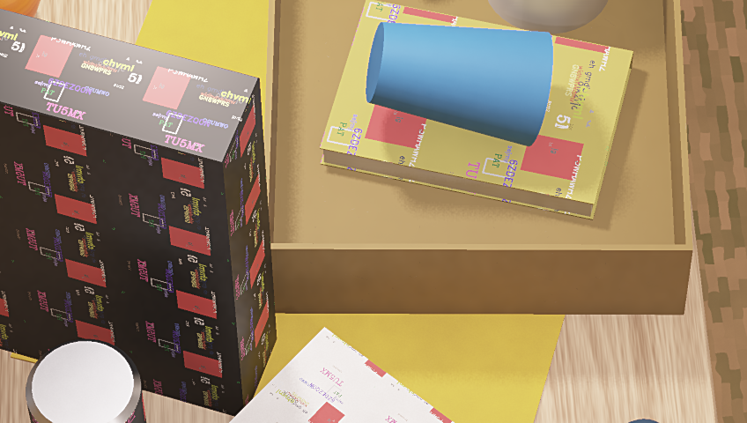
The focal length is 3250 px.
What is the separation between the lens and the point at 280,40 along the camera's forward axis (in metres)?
2.131

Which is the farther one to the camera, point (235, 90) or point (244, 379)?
point (244, 379)

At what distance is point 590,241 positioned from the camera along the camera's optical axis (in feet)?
6.706

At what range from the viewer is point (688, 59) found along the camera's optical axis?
9.538ft

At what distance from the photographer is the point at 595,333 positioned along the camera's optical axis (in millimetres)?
2013

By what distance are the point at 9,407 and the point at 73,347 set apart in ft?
0.445

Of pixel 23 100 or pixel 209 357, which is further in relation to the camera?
pixel 209 357

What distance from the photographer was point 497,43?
2.012m

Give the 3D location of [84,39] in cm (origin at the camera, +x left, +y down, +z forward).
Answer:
(15.9, -9.5, 179.0)

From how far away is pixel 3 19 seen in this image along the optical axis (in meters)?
1.797

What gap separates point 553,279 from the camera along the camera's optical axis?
1.984 meters

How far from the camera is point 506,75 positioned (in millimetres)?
2004

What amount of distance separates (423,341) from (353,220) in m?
0.097

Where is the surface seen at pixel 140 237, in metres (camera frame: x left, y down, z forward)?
(0.132, 0.015, 1.838)

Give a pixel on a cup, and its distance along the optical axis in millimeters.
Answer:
(463, 77), 2002 millimeters

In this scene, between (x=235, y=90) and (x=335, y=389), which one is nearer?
(x=235, y=90)

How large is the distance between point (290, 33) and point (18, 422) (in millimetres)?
330

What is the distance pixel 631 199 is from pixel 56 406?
42.1 cm
